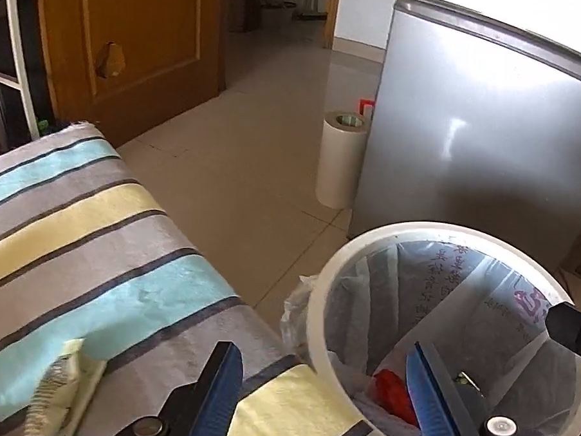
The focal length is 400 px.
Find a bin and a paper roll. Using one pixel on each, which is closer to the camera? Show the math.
Bin: at (580, 414), depth ≈ 22.7 cm
Paper roll: at (342, 158), depth ≈ 100.7 cm
Depths: 22.7 < 100.7
Closer to the camera: bin
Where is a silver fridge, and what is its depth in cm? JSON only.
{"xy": [524, 55], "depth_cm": 53.1}
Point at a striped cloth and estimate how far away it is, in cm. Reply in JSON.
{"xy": [88, 261], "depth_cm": 22.5}
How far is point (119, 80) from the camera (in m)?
1.108
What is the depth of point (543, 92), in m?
0.550
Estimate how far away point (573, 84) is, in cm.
51.5
